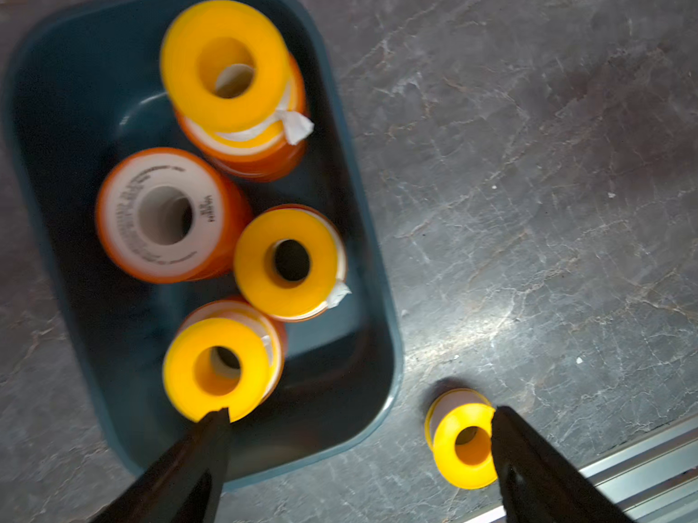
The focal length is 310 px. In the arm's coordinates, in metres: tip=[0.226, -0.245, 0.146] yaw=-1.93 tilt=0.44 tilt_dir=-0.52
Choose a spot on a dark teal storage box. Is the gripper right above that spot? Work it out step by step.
Dark teal storage box: at (84, 101)
Going straight down, the gripper lands at: (346, 316)
Error right in the picture ≈ -0.157 m
Error up in the picture ≈ 0.132 m
Picture right, in the arm's axes = (cos(yaw), sin(yaw)) = (cos(-1.93), sin(-1.93)) = (-0.352, -0.936)
Picture up, in the arm's axes = (-sin(yaw), cos(yaw)) = (0.936, -0.352)
Move = error right * picture right + error up * picture up = -0.157 * (-0.352, -0.936) + 0.132 * (0.936, -0.352) = (0.179, 0.100) m
Goal = tip + move = (0.226, -0.245) + (0.179, 0.100) = (0.405, -0.145) m
Length of the move = sqrt(0.179^2 + 0.100^2) = 0.205 m
Lined up (within 0.02 m)? 0.205 >= 0.02, so no
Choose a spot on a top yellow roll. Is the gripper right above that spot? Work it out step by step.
Top yellow roll: at (221, 35)
Going straight down, the gripper lands at: (346, 316)
Error right in the picture ≈ -0.061 m
Error up in the picture ≈ 0.145 m
Picture right, in the arm's axes = (cos(yaw), sin(yaw)) = (cos(-1.93), sin(-1.93)) = (-0.352, -0.936)
Picture up, in the arm's axes = (-sin(yaw), cos(yaw)) = (0.936, -0.352)
Move = error right * picture right + error up * picture up = -0.061 * (-0.352, -0.936) + 0.145 * (0.936, -0.352) = (0.157, 0.006) m
Goal = tip + move = (0.226, -0.245) + (0.157, 0.006) = (0.383, -0.239) m
Length of the move = sqrt(0.157^2 + 0.006^2) = 0.157 m
Lined up (within 0.02 m)? 0.157 >= 0.02, so no
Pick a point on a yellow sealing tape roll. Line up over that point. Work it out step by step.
Yellow sealing tape roll: at (460, 412)
Going straight down, the gripper lands at: (346, 316)
Error right in the picture ≈ 0.079 m
Error up in the picture ≈ -0.063 m
Picture right, in the arm's axes = (cos(yaw), sin(yaw)) = (cos(-1.93), sin(-1.93)) = (-0.352, -0.936)
Picture up, in the arm's axes = (-sin(yaw), cos(yaw)) = (0.936, -0.352)
Move = error right * picture right + error up * picture up = 0.079 * (-0.352, -0.936) + (-0.063) * (0.936, -0.352) = (-0.087, -0.052) m
Goal = tip + move = (0.226, -0.245) + (-0.087, -0.052) = (0.139, -0.297) m
Length of the move = sqrt((-0.087)^2 + (-0.052)^2) = 0.101 m
Lined up to begin with (within 0.02 m)? 0.101 >= 0.02, so no
